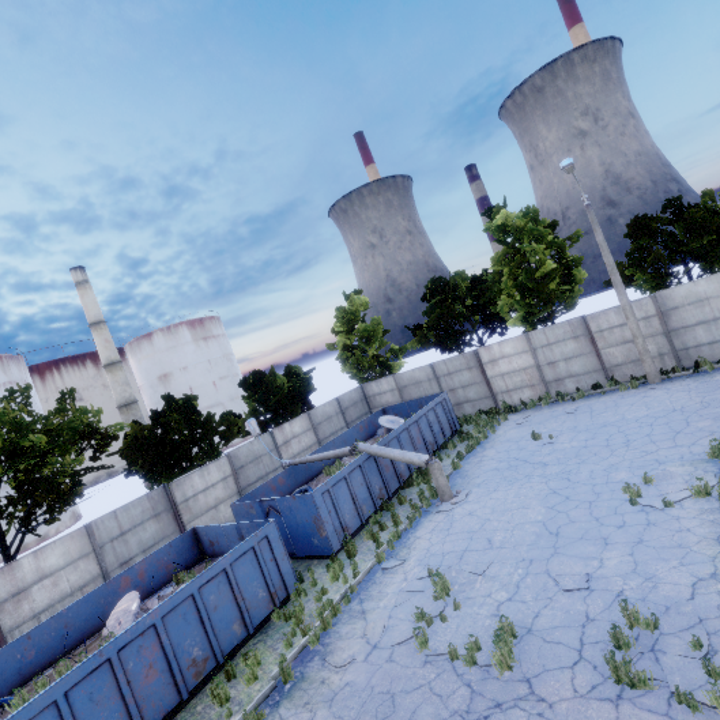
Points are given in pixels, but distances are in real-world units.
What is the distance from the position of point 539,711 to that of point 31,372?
88.1m

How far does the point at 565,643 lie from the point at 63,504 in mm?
18587

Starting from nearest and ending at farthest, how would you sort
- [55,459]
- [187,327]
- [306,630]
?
[306,630], [55,459], [187,327]

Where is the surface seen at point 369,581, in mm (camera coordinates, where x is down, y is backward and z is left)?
(6119, -12230, -244)

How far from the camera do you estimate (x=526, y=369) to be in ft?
78.3

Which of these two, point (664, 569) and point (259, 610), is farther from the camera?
point (259, 610)

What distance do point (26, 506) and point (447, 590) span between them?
1687cm

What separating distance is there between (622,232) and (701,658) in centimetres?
8822

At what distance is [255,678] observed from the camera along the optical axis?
987 centimetres

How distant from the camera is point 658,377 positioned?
64.3 feet

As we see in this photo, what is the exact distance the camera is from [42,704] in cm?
792

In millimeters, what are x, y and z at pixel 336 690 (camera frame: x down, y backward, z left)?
(6483, -8739, 468)

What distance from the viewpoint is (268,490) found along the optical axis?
18.1 meters

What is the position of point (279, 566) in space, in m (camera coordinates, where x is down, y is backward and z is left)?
(5.91, -12.60, 2.32)

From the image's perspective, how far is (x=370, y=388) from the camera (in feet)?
97.2

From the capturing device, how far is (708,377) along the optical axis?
59.3 feet

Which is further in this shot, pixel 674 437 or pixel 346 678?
pixel 674 437

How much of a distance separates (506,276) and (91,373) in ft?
260

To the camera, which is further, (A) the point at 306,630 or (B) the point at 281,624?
(B) the point at 281,624

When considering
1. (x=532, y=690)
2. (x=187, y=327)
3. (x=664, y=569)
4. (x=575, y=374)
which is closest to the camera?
(x=532, y=690)

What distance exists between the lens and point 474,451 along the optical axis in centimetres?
1976

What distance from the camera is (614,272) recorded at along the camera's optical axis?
19.5 m

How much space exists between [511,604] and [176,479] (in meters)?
13.7
